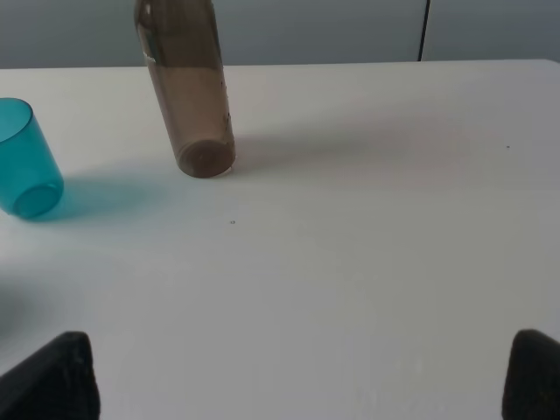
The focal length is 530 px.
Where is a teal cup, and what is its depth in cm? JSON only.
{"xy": [26, 157], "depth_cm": 43.2}
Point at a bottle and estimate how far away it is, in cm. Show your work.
Position in the image: (185, 87)
Edges: (154, 92), (224, 81)
Apparent span = √((224 − 154)² + (92 − 81)²) = 71 px
Actual span ≈ 5.8 cm
Depth = focal length × actual span / apparent span = 530 × 5.8 / 71 = 43.3 cm
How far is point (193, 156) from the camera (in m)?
0.48
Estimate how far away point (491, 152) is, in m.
0.52
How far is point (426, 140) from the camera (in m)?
0.54
